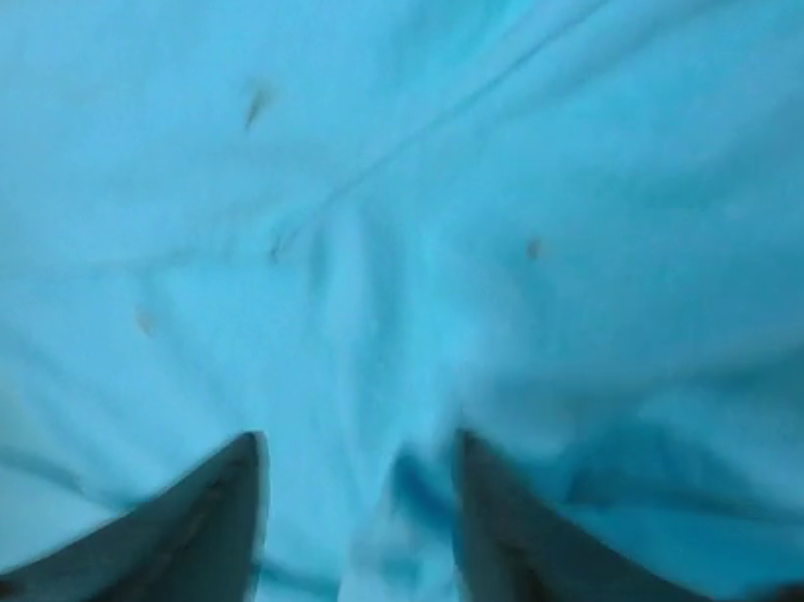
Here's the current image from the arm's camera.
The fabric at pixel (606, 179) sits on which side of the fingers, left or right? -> Right
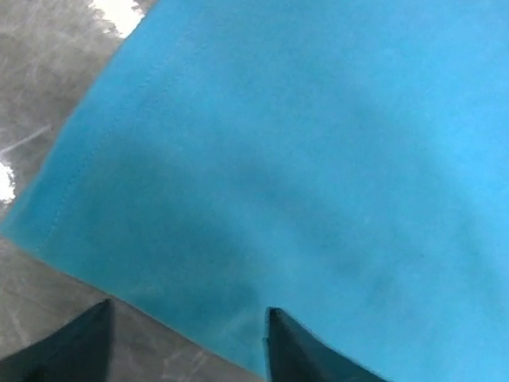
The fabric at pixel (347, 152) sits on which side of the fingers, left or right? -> Right
